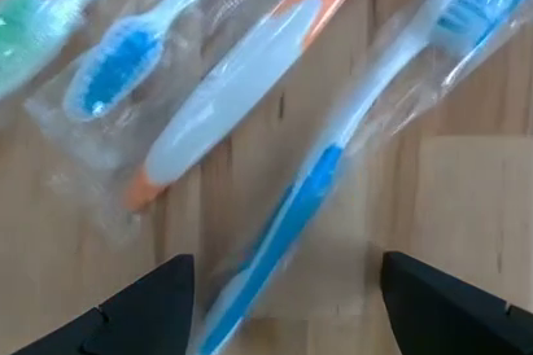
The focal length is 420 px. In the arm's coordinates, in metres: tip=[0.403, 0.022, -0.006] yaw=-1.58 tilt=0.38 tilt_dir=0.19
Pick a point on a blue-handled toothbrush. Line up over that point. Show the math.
Blue-handled toothbrush: pixel (279, 242)
Where the gripper would land: (296, 266)
Offset right in the image ~ -0.004 m
Offset up in the image ~ 0.006 m
Image right, in the arm's axes = (cos(yaw), sin(yaw)) = (cos(-1.58), sin(-1.58)) = (-0.009, -1.000)
Image up, in the arm's axes = (-sin(yaw), cos(yaw)) = (1.000, -0.009)
Move = offset right * image right + offset up * image up = -0.004 * (-0.009, -1.000) + 0.006 * (1.000, -0.009) = (0.006, 0.004) m
Target = tip + move = (0.403, 0.022) + (0.006, 0.004) = (0.409, 0.026) m
Distance to move = sqrt(0.006**2 + 0.004**2) = 0.007 m
Lined up already (within 0.02 m)? 0.007 < 0.02, so yes
